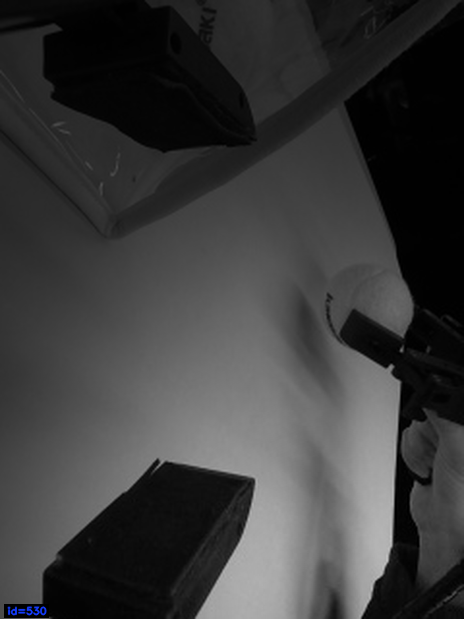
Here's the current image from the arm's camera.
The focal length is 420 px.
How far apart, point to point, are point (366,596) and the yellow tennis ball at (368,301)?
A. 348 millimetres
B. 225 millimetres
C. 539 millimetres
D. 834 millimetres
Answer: A
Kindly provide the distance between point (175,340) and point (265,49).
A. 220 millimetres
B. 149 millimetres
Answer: B
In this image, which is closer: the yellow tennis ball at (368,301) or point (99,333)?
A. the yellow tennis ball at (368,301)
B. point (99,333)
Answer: B
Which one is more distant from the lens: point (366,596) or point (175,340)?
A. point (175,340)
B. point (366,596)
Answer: B
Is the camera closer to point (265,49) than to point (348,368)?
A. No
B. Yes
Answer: B
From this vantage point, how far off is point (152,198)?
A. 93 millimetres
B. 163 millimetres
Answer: B
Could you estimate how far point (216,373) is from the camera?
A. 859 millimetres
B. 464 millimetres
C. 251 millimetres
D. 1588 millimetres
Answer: C
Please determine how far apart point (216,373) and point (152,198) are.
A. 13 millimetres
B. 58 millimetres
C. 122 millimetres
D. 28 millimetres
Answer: C
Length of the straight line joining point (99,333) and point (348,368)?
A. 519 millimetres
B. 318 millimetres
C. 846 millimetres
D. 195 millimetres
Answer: B
